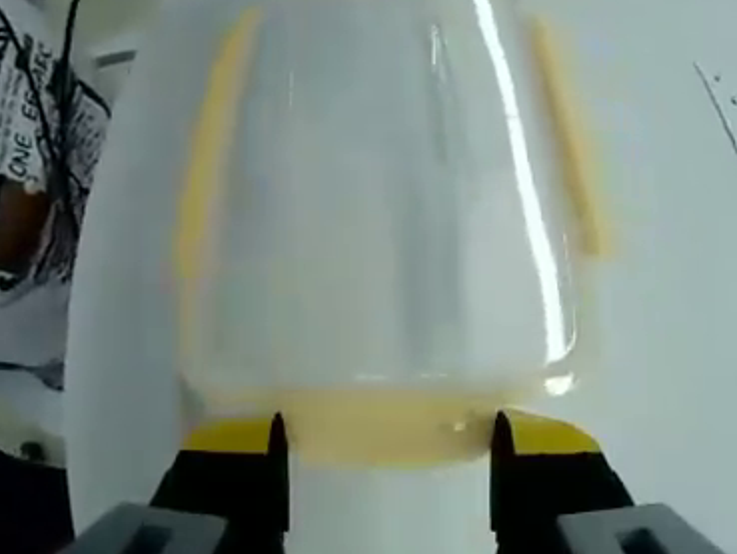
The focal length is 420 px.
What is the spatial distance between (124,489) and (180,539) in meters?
0.199

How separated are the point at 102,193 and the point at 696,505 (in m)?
0.462

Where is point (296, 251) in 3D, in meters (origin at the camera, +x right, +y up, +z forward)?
(-0.035, 0.012, 0.204)

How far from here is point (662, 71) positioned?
30.2 cm

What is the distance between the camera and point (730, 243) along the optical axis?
0.825 ft

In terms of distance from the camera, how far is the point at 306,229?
0.677 feet

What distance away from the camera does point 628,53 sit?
306 millimetres

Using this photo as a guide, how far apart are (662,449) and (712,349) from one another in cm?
8.4

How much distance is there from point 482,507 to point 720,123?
40.2 cm

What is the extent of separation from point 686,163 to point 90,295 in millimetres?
457

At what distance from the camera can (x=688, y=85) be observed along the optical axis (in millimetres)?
300

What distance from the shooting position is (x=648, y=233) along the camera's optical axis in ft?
0.825

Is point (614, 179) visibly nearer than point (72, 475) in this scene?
No

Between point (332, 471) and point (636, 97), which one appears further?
point (636, 97)

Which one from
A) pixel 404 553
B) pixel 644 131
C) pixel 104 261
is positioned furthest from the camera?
pixel 644 131

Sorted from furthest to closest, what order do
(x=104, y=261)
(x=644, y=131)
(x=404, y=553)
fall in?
(x=644, y=131) > (x=104, y=261) > (x=404, y=553)

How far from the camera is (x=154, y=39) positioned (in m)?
0.288

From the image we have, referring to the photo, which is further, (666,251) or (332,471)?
(666,251)

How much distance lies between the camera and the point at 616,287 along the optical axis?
0.240 m

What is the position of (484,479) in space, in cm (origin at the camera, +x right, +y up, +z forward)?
(6.2, -11.2, 20.8)

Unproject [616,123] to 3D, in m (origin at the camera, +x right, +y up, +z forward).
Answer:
(0.197, 0.118, 0.278)

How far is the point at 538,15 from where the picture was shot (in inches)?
12.27

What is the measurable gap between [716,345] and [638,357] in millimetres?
80
